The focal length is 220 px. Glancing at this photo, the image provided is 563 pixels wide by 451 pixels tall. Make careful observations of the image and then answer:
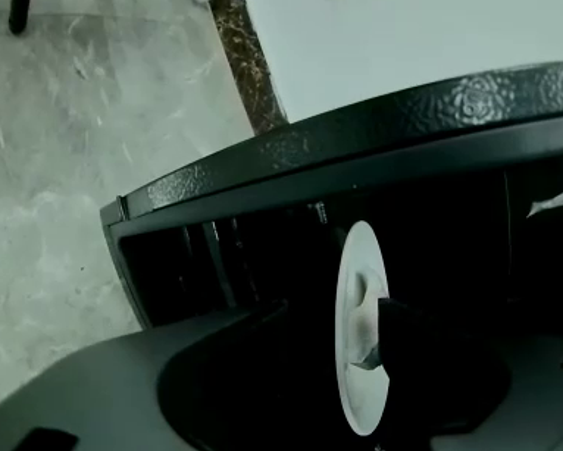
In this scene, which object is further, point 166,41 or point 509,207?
point 166,41

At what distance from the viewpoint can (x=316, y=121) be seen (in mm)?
77

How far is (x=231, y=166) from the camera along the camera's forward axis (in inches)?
4.07

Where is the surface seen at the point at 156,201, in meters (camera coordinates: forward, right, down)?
(0.146, -0.085, -0.014)

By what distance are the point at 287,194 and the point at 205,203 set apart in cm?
5.1

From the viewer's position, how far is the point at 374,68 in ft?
1.03

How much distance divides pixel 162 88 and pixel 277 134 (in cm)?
35.1

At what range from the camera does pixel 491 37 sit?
7.27 inches

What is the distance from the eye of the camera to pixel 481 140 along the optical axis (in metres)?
0.05

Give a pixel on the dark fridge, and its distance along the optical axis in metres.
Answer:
(472, 102), 0.047 metres

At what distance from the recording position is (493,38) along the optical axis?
0.18 meters

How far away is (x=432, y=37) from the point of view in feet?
0.78

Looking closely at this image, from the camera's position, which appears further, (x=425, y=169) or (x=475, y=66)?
(x=475, y=66)

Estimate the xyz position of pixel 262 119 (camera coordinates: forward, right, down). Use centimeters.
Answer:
(47.4, -5.0, -23.7)

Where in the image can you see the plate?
[360, 329]

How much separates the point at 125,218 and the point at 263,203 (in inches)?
5.82

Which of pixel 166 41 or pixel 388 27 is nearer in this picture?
pixel 388 27

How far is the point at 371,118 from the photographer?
0.07 meters

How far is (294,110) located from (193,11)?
1.047 ft
